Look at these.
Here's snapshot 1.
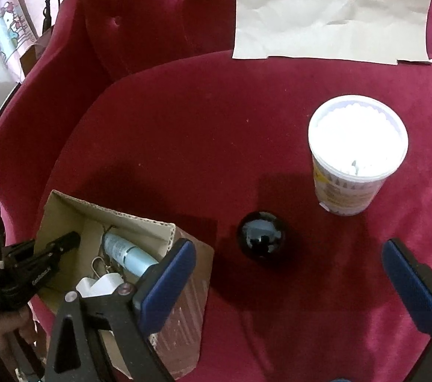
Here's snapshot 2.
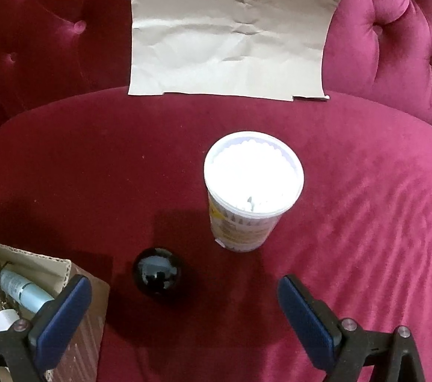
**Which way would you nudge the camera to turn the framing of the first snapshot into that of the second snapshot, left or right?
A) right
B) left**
A

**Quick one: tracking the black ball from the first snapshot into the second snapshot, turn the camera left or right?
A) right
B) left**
B

